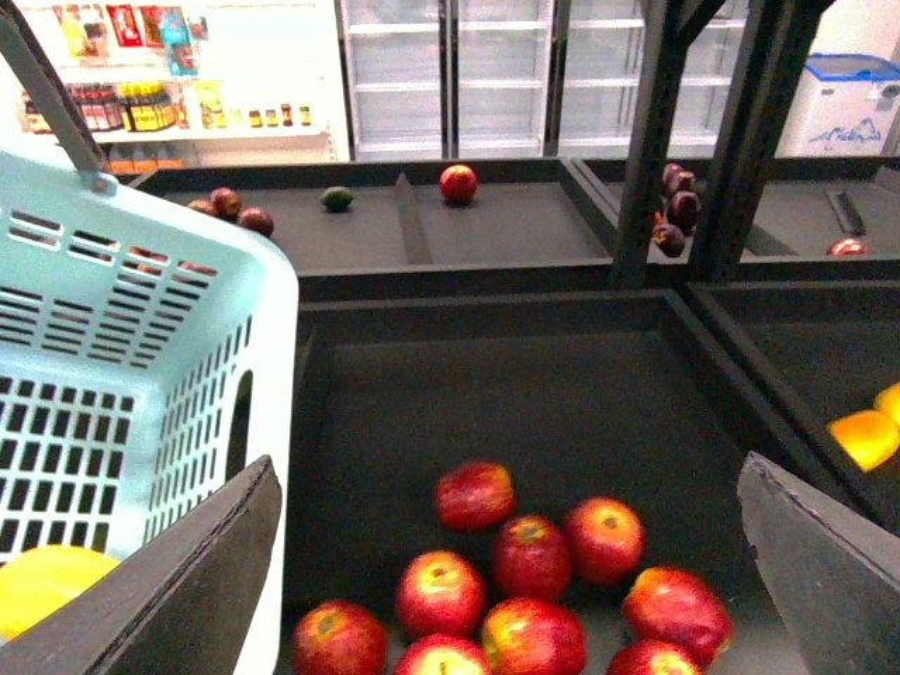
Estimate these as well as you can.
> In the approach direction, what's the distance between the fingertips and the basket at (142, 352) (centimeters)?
Looks like 29.2 centimeters.
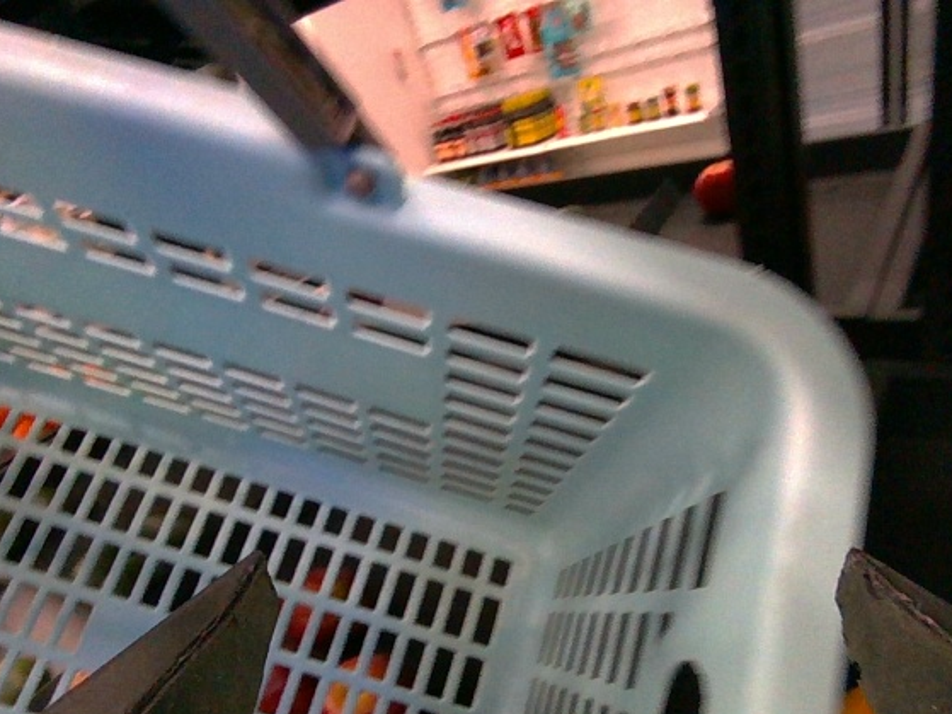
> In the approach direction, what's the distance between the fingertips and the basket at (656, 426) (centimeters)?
Looks like 9.4 centimeters.
